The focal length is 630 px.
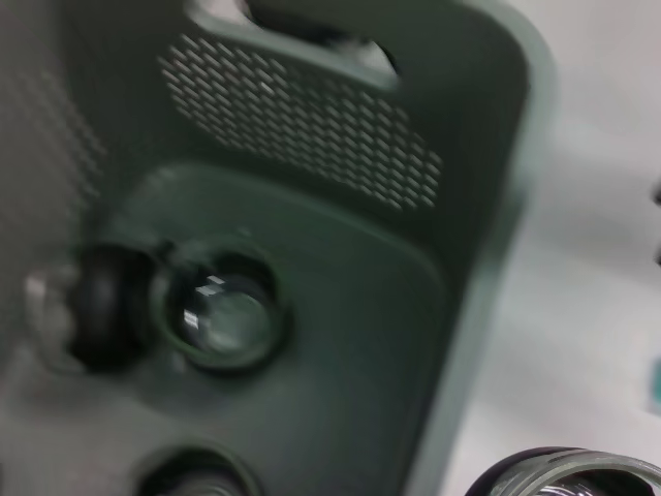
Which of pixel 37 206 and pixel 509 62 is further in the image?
pixel 37 206

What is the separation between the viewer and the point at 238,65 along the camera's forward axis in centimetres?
34.3

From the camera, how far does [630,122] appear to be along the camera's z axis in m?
0.439

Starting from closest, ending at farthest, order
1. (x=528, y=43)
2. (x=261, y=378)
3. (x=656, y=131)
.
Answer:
(x=528, y=43) → (x=261, y=378) → (x=656, y=131)

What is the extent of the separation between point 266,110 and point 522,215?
0.633ft

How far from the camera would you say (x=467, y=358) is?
0.734ft

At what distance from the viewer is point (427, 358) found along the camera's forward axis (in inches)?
14.87

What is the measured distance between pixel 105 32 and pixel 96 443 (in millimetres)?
230

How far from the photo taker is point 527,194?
0.211 metres

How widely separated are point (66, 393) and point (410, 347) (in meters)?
0.207

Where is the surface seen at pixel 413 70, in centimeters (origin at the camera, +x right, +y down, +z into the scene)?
(4.2, -8.5, 29.5)

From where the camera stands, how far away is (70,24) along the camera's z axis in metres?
0.327

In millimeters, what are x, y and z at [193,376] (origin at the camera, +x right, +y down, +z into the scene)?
(-78, 75, 379)

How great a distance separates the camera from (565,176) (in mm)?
424

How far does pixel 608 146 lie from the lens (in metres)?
0.432

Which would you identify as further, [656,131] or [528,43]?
[656,131]

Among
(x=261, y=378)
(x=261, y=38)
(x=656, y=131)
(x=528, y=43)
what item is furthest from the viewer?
(x=656, y=131)

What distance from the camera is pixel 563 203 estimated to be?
416 mm

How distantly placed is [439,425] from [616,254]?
240 mm

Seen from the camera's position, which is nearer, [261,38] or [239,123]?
[261,38]

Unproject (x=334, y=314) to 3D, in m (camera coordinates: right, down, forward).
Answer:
(0.007, 0.039, 0.391)

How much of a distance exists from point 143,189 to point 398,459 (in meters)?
0.241

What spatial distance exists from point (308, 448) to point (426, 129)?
0.620 ft
